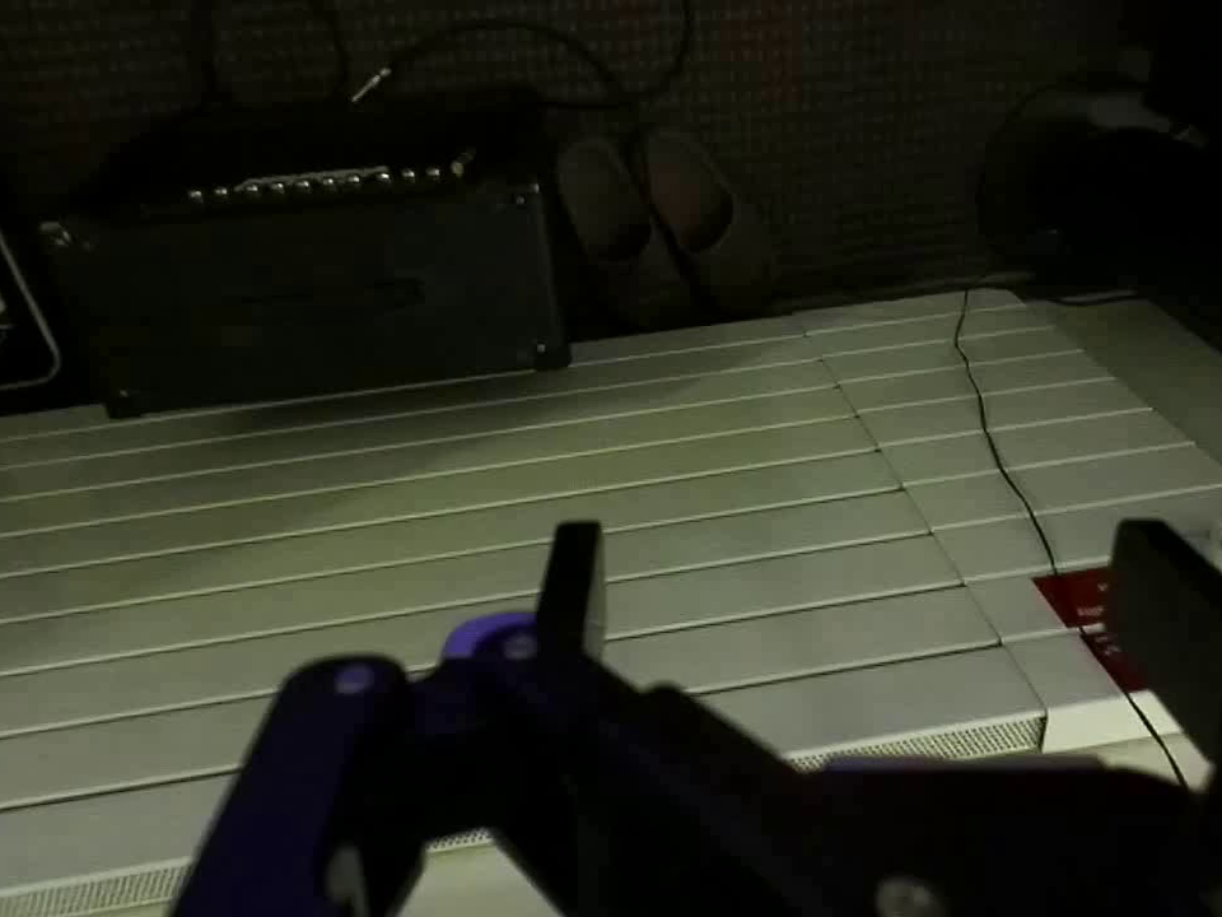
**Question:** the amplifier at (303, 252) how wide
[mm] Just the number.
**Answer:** 480

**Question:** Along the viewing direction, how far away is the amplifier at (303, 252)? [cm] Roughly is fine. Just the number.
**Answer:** 91

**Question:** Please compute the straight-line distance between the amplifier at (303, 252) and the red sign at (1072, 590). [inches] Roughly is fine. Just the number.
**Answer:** 30

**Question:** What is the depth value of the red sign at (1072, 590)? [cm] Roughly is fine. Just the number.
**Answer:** 77

